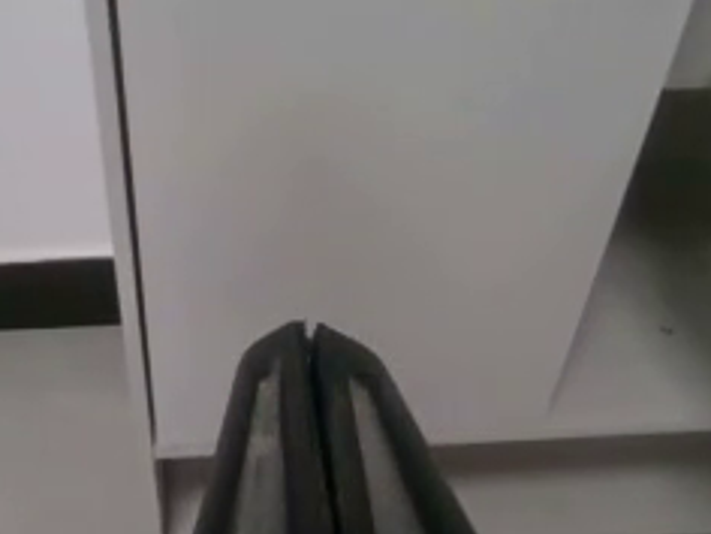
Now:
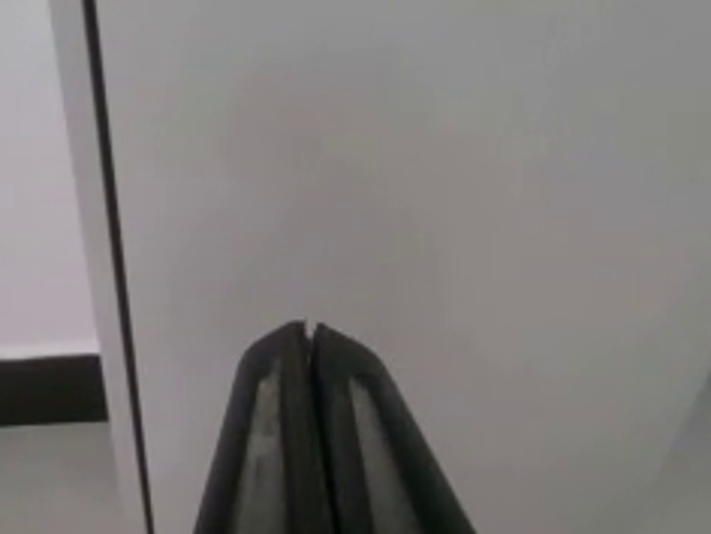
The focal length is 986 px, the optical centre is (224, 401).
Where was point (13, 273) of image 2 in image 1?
[29, 178]
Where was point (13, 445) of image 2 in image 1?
[25, 344]
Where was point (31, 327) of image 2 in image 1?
[44, 231]
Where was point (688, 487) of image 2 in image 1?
[625, 354]
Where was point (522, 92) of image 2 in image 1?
out of view
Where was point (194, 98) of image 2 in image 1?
out of view
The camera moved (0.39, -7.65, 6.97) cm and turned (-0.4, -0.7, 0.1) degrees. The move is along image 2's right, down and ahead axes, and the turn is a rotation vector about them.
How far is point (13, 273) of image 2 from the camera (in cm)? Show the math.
Match in image 1: (29, 178)
Lens distortion: small
Corrected for the turn = (29, 178) rotated by (0.4, 0.7, -0.1) degrees = (41, 172)
Shift in y = 172 − 273 = -101 px
Pixels from centre = 172 − 401 = -229 px
Depth = (focal length × move down − pixels from centre × move ahead) / shift = (986 × (-7.65) − (-229) × 6.97) / (-101) = (-7542.9 − (-1596.13)) / (-101) = -5946.77 / (-101) = 58.9 cm
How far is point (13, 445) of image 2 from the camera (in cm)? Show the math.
Match in image 1: (25, 344)
Lens distortion: small
Corrected for the turn = (25, 344) rotated by (0.4, 0.7, -0.1) degrees = (37, 338)
Shift in y = 338 − 445 = -107 px
Pixels from centre = 338 − 401 = -63 px
Depth = (focal length × move down − pixels from centre × move ahead) / shift = (986 × (-7.65) − (-63) × 6.97) / (-107) = (-7542.9 − (-439.11)) / (-107) = -7103.79 / (-107) = 66.4 cm
